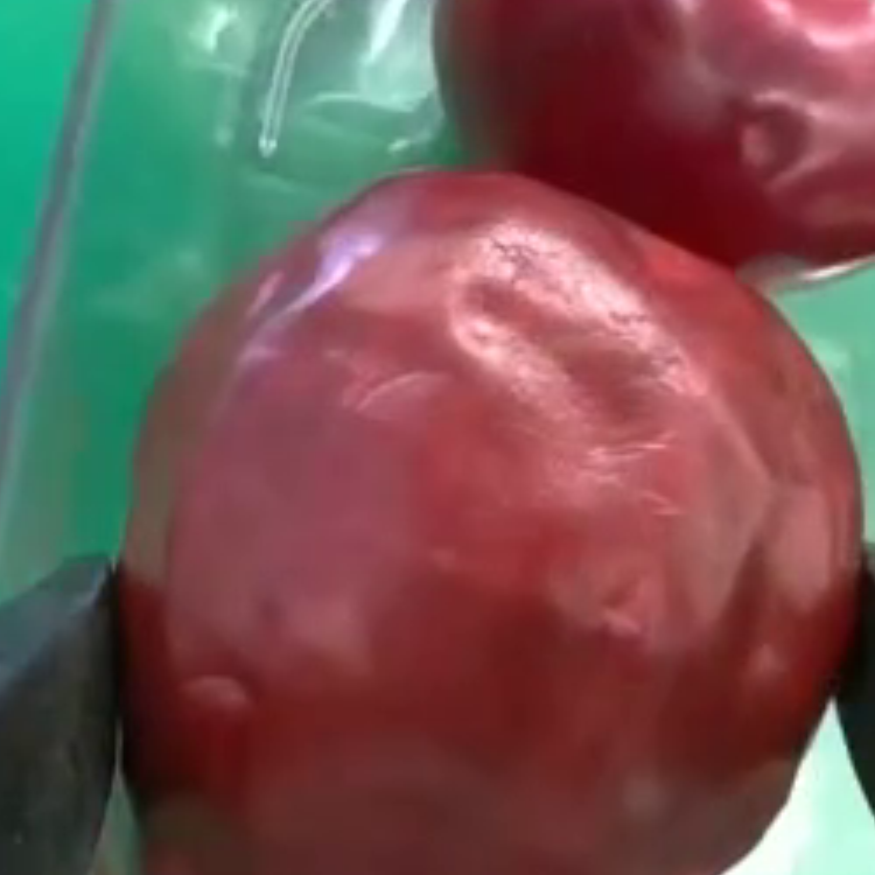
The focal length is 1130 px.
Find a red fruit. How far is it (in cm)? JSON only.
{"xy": [491, 547], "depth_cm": 8.4}
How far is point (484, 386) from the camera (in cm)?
8.8
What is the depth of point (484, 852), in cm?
8.6
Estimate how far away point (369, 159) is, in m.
0.192
